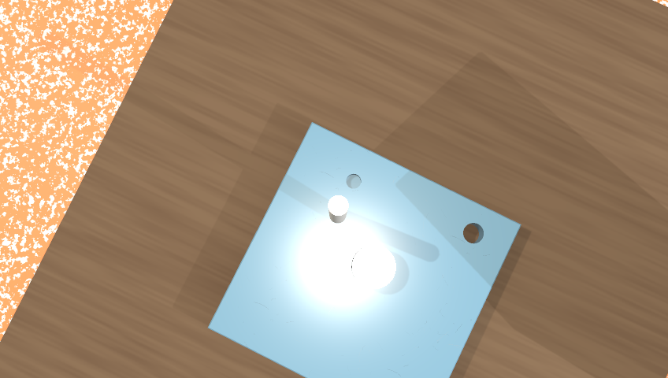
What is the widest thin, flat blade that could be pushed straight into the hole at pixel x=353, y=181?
7 mm
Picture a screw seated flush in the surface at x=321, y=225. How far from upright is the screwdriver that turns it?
0 deg
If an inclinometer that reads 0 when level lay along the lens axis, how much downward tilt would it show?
84 deg
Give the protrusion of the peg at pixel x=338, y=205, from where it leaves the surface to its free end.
60 mm
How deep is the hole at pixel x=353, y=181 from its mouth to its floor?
3 mm
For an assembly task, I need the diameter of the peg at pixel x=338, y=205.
8 mm
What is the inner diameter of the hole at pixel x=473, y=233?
10 mm
